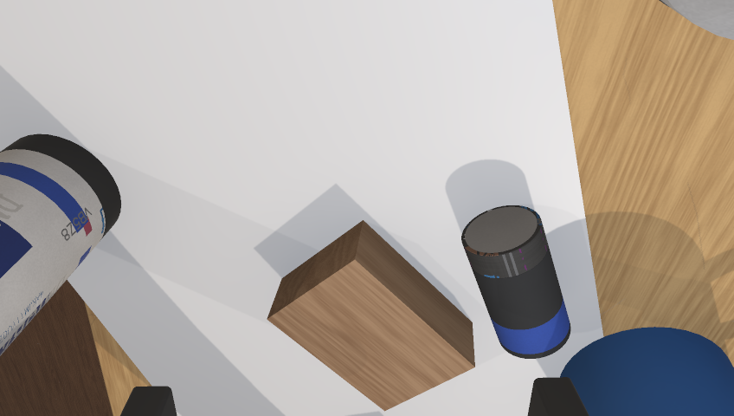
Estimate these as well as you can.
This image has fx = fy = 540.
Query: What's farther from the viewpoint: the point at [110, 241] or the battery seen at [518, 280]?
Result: point at [110, 241]
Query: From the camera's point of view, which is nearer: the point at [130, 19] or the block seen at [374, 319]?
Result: point at [130, 19]
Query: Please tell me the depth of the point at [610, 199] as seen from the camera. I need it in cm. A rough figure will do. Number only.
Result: 23
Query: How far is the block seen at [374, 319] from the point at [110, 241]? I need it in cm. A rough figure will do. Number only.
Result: 14
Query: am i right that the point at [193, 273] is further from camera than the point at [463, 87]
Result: yes
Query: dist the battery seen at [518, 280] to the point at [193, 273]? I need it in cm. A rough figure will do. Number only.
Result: 16
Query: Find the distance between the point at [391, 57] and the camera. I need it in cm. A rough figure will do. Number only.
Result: 20
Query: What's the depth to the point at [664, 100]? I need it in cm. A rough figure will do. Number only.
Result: 20
